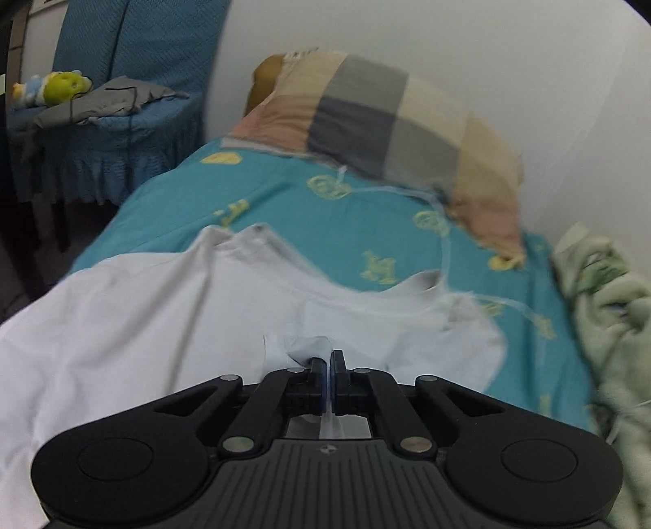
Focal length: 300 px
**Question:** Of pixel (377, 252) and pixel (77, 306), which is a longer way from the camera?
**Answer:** pixel (377, 252)

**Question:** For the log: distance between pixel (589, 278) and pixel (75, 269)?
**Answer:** 83.6 cm

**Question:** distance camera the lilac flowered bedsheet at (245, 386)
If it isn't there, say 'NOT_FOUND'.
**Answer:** NOT_FOUND

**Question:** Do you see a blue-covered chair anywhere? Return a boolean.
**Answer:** true

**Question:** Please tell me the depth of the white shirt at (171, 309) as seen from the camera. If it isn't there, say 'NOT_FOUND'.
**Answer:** 21.1 cm

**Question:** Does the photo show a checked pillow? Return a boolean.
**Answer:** true

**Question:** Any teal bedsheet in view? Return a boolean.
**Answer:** true

